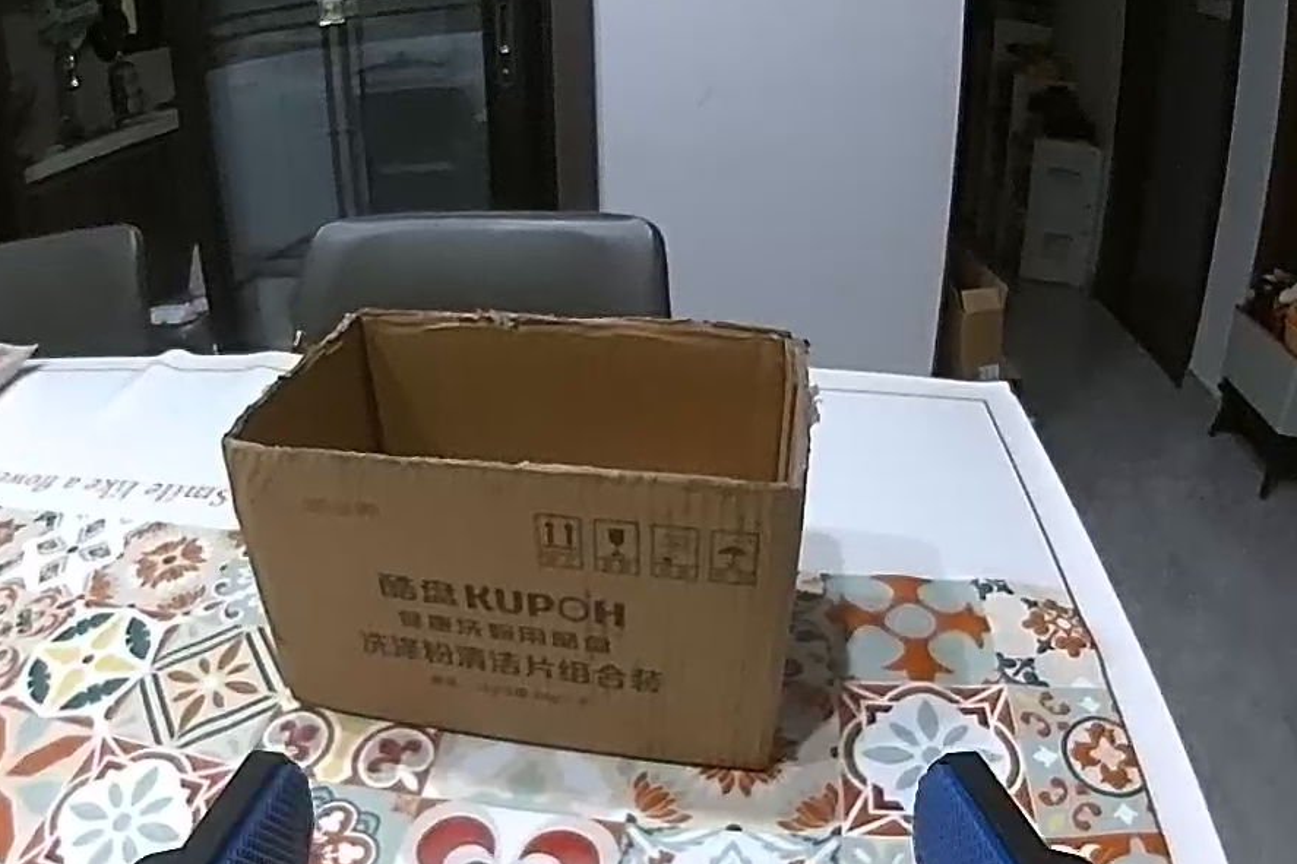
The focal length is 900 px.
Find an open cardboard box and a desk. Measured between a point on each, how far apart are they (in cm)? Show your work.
Open cardboard box: at (527, 553), depth ≈ 34.0 cm
Desk: at (920, 437), depth ≈ 65.8 cm
Gap in the image plane ≈ 27.6 cm
Depth gap = 65.8 - 34.0 = 31.8 cm
Straight-line distance = √(gap in the image plane² + depth gap²) = √(27.6² + 31.8²) = 42.1 cm
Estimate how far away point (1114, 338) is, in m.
2.83
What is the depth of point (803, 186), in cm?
140.8
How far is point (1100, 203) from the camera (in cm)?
308.4
